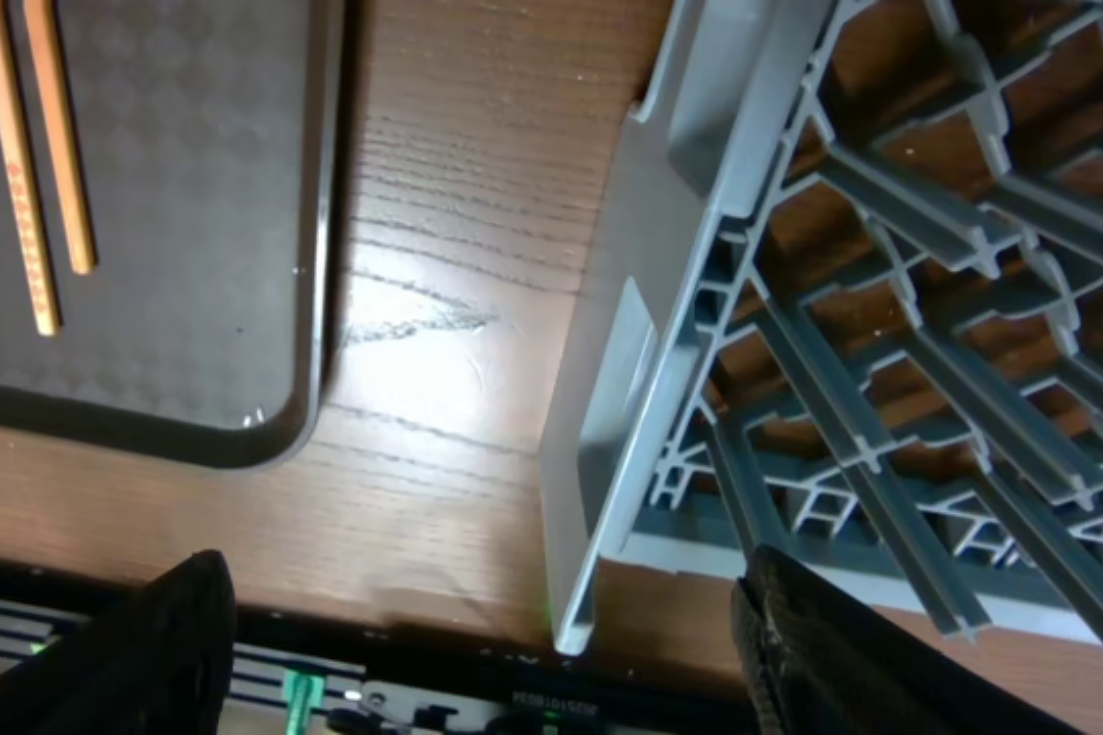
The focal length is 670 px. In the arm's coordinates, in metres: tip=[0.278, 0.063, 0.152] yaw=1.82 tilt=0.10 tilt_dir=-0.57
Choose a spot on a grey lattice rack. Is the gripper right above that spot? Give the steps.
Grey lattice rack: pixel (967, 521)
Spot straight below the gripper: (510, 242)
Offset right in the picture ≈ 0.185 m
Offset up in the picture ≈ -0.104 m
Picture right, in the arm's axes = (cos(yaw), sin(yaw)) = (cos(1.82), sin(1.82)) = (-0.247, 0.969)
Picture up, in the arm's axes = (-sin(yaw), cos(yaw)) = (-0.969, -0.247)
Move = offset right · picture right + offset up · picture up = 0.185 · (-0.247, 0.969) + (-0.104) · (-0.969, -0.247) = (0.055, 0.205) m
Goal = tip + move = (0.278, 0.063) + (0.055, 0.205) = (0.333, 0.268) m
Distance to move = √(0.055² + 0.205²) = 0.212 m
Lined up (within 0.02 m)? 0.212 ≥ 0.02, so no
